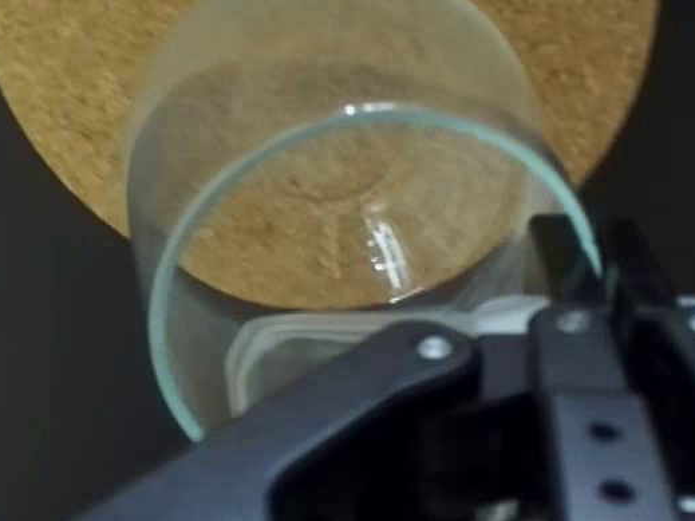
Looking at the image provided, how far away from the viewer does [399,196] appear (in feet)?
0.864

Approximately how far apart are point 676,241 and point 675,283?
15 mm

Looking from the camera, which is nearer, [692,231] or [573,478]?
[573,478]

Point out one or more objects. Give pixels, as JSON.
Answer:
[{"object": "glass cup", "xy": [339, 24]}]

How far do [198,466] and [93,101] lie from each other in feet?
0.645

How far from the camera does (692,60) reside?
26.5 cm

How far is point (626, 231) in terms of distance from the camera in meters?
0.159

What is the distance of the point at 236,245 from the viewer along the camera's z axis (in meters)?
0.276

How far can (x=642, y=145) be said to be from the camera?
0.914ft

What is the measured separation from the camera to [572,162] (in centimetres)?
27.3

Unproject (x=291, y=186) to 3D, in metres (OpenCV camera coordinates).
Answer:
(-0.015, -0.020, 0.269)

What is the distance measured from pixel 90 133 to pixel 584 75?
5.50 inches

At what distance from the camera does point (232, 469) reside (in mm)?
100

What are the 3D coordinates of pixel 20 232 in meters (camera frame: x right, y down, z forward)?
(-0.101, -0.009, 0.311)

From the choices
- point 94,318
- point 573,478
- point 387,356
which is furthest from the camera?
point 94,318

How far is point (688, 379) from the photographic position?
4.61 inches

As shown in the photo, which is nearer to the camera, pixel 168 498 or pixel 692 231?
pixel 168 498
